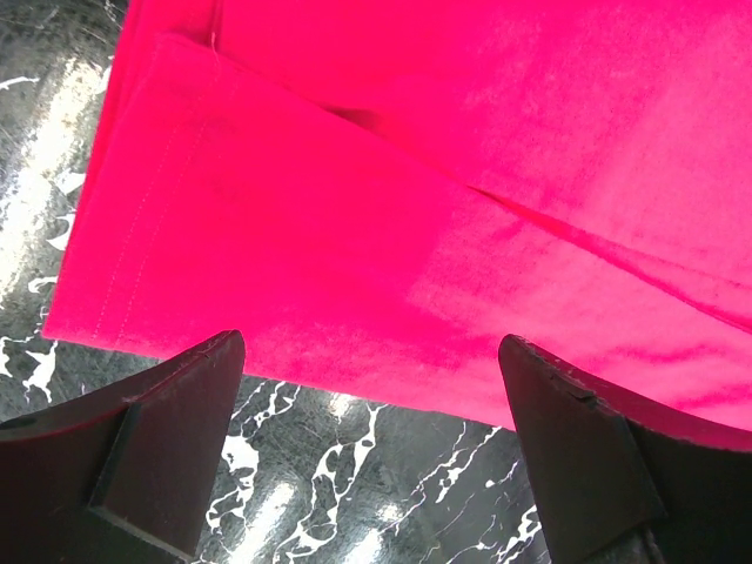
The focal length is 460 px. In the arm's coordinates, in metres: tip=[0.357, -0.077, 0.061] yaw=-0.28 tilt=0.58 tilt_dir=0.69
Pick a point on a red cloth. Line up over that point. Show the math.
Red cloth: pixel (382, 187)
Spot straight below the gripper: (337, 297)
Error right in the picture: about 0.018 m
Error up in the picture: about 0.044 m
Picture right, in the arm's axes = (cos(yaw), sin(yaw)) = (cos(-0.28), sin(-0.28)) = (0.961, -0.276)
Picture up, in the arm's axes = (-sin(yaw), cos(yaw)) = (0.276, 0.961)
Move = error right * picture right + error up * picture up = 0.018 * (0.961, -0.276) + 0.044 * (0.276, 0.961) = (0.029, 0.037) m
Target = tip + move = (0.357, -0.077) + (0.029, 0.037) = (0.386, -0.040) m
Distance to move = sqrt(0.029^2 + 0.037^2) = 0.047 m
Lined up to begin with (within 0.02 m)? 0.047 >= 0.02, so no
